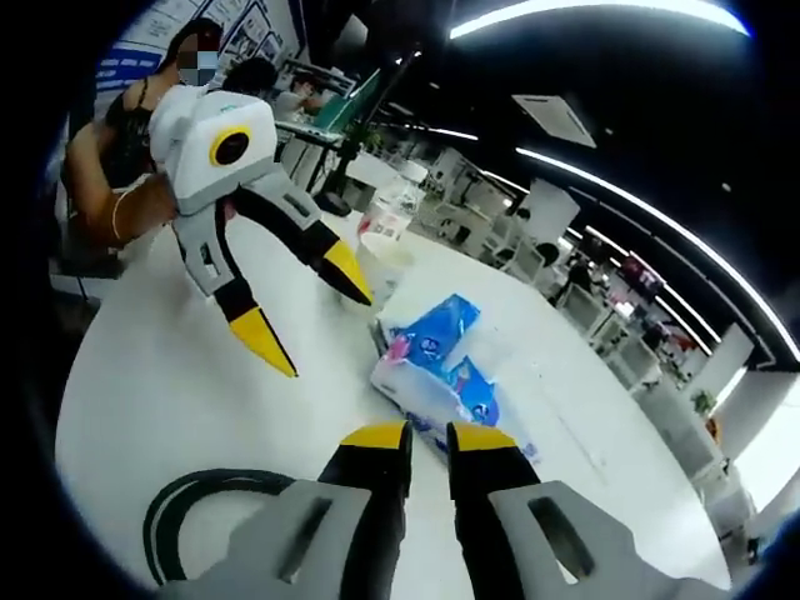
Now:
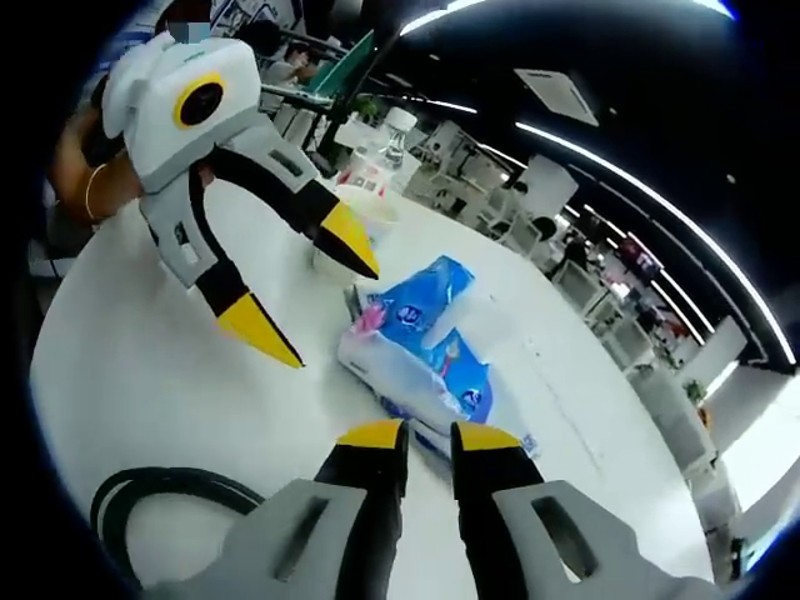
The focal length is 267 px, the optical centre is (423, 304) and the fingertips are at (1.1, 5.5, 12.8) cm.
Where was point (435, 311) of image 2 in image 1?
[450, 342]
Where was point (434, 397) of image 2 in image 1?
[451, 410]
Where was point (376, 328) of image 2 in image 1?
[403, 356]
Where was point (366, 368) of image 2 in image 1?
[395, 389]
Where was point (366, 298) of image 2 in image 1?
[389, 331]
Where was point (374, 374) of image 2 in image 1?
[401, 393]
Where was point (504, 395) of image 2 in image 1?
[508, 409]
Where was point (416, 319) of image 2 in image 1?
[436, 349]
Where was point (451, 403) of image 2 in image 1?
[465, 413]
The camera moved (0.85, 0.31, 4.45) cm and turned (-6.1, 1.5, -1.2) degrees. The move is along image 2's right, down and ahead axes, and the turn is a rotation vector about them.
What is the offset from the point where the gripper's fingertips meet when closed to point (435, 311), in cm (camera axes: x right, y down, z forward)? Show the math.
In image 1: (450, 342)
Lens distortion: small
With the camera's turn undone = (450, 342) rotated by (6.1, -1.5, 1.2) degrees = (442, 314)
Parallax in x = 442 - 435 = 7 px, too small to triangulate
Estimated depth ~ 17.6 cm
Right of the camera = (x - centre x) * depth / focal length = (435 - 423) * 17.6 / 267 = 0.8 cm
Down from the camera = (y - centre y) * depth / focal length = (311 - 304) * 17.6 / 267 = 0.5 cm
Offset = (right, down, depth) - fingertips = (0.8, 0.5, 17.6) - (1.1, 5.5, 12.8) = (-0.3, -5.0, 4.8) cm
Would closing now pinch that exact spot? no
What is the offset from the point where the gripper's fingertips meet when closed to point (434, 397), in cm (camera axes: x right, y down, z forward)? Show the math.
In image 1: (451, 410)
Lens distortion: too large to triangulate
Estimated depth ~ 16.3 cm
Right of the camera ~ 0.7 cm
Down from the camera ~ 5.9 cm
Offset = (right, down, depth) - fingertips = (0.7, 5.9, 16.3) - (1.1, 5.5, 12.8) = (-0.4, 0.4, 3.5) cm
Would closing now pinch that exact spot? no
